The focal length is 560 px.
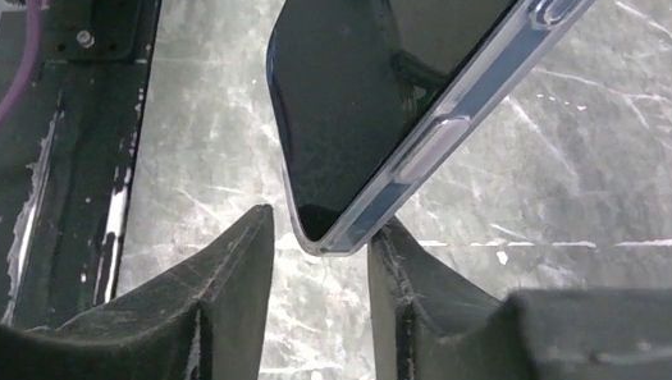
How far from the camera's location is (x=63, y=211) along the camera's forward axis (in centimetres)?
38.8

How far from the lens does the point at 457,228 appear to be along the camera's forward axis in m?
0.376

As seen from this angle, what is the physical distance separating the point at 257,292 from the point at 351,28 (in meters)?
0.061

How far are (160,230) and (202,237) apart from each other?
0.030m

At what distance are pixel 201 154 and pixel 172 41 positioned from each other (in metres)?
0.101

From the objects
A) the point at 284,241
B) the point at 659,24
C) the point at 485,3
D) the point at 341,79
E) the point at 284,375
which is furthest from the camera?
the point at 659,24

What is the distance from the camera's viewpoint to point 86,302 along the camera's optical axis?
36.9 centimetres

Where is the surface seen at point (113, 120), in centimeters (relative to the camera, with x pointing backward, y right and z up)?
(-40.9, -16.5, 5.2)

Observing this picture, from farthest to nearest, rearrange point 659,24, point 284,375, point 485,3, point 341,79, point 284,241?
point 659,24 > point 284,241 > point 284,375 > point 341,79 > point 485,3

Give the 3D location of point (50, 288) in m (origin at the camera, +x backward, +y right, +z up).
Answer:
(-0.371, -0.188, -0.064)

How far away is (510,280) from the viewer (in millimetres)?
364

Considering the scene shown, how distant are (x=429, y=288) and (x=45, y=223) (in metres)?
0.364

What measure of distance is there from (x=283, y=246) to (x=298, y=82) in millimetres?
244

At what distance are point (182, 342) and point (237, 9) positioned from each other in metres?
0.408

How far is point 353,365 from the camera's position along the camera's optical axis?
13.86 inches

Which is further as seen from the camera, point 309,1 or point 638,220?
point 638,220

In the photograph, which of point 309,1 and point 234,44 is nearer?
point 309,1

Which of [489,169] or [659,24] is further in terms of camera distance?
[659,24]

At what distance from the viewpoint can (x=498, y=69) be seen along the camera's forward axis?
8.5 cm

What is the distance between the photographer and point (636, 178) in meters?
0.381

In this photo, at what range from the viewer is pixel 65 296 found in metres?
0.369

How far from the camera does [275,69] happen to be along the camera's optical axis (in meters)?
0.158

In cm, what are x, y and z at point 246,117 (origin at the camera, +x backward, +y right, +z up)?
(-40.8, -6.6, 5.4)
